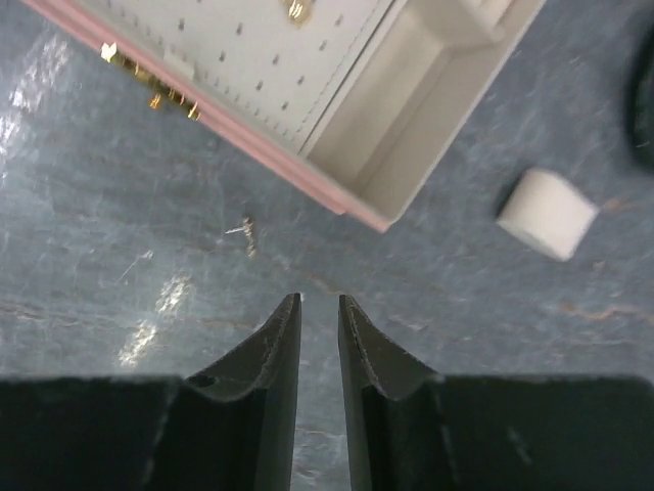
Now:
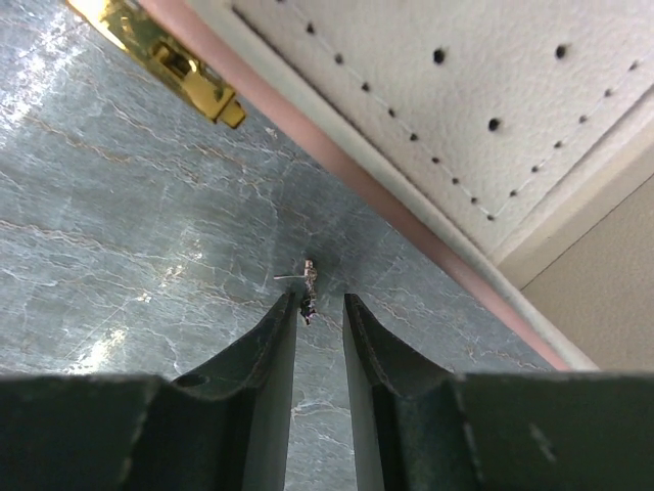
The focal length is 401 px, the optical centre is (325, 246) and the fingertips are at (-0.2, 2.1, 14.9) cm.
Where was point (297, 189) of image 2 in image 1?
[231, 176]
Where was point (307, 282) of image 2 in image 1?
[246, 233]
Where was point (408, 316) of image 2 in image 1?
[315, 251]
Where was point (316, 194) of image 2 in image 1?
[242, 177]
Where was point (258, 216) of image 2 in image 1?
[211, 194]
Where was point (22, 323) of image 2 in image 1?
[73, 281]
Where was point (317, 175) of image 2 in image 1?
[241, 166]
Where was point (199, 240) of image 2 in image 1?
[178, 213]
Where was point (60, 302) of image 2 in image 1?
[96, 263]
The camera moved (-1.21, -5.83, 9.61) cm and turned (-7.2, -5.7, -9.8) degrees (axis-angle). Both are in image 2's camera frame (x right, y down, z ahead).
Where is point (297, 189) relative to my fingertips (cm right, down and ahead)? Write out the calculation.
Same point in image 1: (231, 176)
Lens distortion: small
Corrected for the turn = (231, 176) rotated by (7.2, 5.7, 9.8) degrees = (288, 112)
Shift in y = 112 - 189 = -77 px
Pixels from centre = 112 - 246 = -134 px
Depth = (focal length * move down - pixels from centre * move ahead) / shift = (401 * (-5.83) - (-134) * 9.61) / (-77) = (-2337.83 - (-1287.74)) / (-77) = -1050.09 / (-77) = 13.6 cm
Right of the camera = (x - centre x) * depth / focal length = (297 - 325) * 13.6 / 401 = -0.9 cm
Down from the camera = (y - centre y) * depth / focal length = (189 - 246) * 13.6 / 401 = -1.9 cm
Offset = (right, down, depth) - fingertips = (-0.9, -1.9, 13.6) - (-0.2, 2.1, 14.9) = (-0.7, -4.0, -1.3) cm
If I closed now, would that point be between the fingertips? no
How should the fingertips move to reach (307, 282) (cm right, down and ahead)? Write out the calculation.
Same point in image 1: (246, 233)
Lens distortion: small
Corrected for the turn = (246, 233) rotated by (7.2, 5.7, 9.8) degrees = (293, 173)
Shift in y = 173 - 282 = -109 px
Pixels from centre = 173 - 246 = -73 px
Depth = (focal length * move down - pixels from centre * move ahead) / shift = (401 * (-5.83) - (-73) * 9.61) / (-109) = (-2337.83 - (-701.53)) / (-109) = -1636.3 / (-109) = 15.0 cm
Right of the camera = (x - centre x) * depth / focal length = (307 - 325) * 15.0 / 401 = -0.7 cm
Down from the camera = (y - centre y) * depth / focal length = (282 - 246) * 15.0 / 401 = 1.3 cm
Offset = (right, down, depth) - fingertips = (-0.7, 1.3, 15.0) - (-0.2, 2.1, 14.9) = (-0.5, -0.8, 0.1) cm
If I closed now, would that point be between the fingertips? maybe
